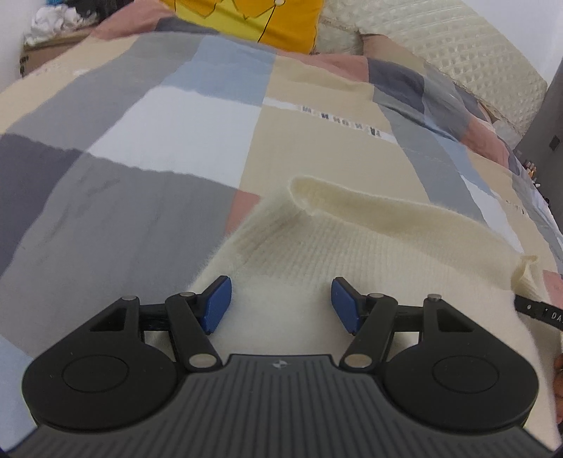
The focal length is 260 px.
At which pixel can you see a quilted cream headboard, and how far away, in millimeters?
[457,53], 735 millimeters

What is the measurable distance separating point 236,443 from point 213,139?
0.287m

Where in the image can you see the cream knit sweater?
(352,254)

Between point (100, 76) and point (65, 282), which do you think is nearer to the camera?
point (65, 282)

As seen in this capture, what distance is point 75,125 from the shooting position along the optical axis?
230 millimetres

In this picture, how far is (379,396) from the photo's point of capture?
0.154 ft

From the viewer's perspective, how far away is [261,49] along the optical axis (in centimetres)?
53.5

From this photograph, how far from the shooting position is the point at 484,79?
779 mm

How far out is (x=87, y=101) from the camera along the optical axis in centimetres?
26.6

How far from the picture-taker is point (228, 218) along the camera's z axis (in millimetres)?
214

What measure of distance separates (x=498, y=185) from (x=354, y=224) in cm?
66.9

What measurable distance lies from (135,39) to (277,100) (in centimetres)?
41.9

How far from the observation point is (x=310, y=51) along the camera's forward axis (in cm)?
71.6

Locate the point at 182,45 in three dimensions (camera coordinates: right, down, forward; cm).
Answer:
(-22.0, -38.5, 44.8)

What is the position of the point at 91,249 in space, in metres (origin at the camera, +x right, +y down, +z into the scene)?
(-0.141, 0.019, 0.156)

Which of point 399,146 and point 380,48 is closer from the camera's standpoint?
point 399,146

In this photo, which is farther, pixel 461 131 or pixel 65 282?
pixel 461 131

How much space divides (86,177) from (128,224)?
0.077 m

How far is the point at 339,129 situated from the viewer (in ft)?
1.269
